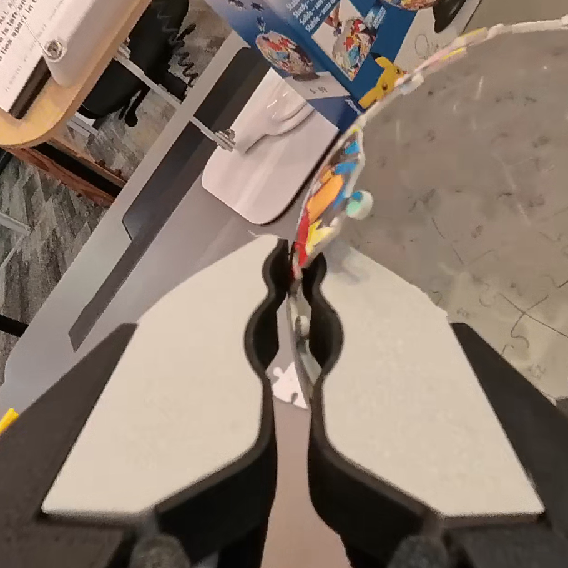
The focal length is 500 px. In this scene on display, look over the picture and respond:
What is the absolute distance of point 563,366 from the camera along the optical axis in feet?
0.559

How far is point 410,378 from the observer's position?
0.082m

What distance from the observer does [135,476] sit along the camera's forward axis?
68 millimetres

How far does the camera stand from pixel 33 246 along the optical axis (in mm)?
3699

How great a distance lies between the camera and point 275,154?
42.3 centimetres

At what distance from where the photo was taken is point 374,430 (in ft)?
0.240

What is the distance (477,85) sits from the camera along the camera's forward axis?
12.9 centimetres

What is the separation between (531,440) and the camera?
7.2 cm
